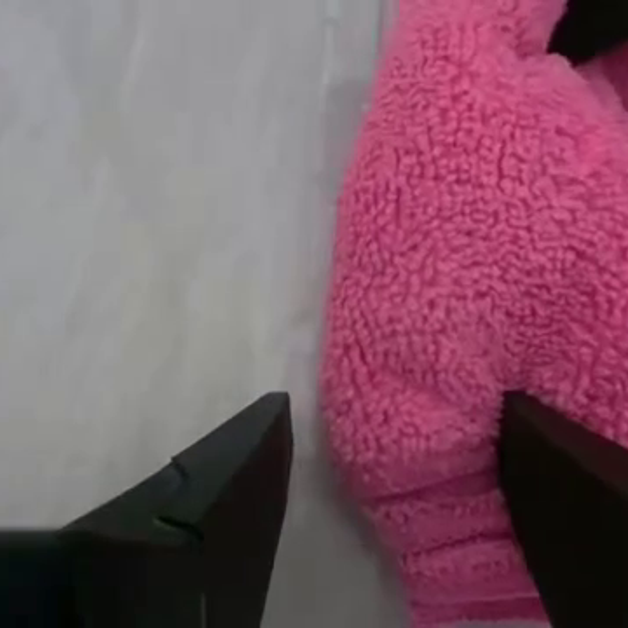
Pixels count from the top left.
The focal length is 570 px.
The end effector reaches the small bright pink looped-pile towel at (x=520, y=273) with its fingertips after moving 20 mm right, 28 mm up and 2 mm forward.
